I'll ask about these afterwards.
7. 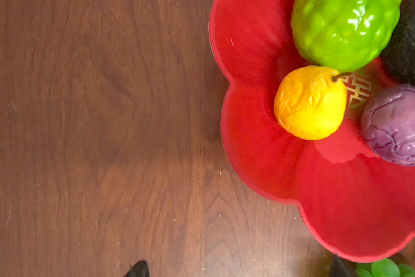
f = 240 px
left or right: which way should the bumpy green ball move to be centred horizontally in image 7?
left
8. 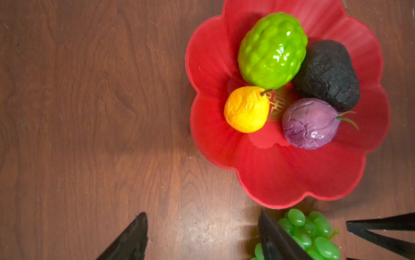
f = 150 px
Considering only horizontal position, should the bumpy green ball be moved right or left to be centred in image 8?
left
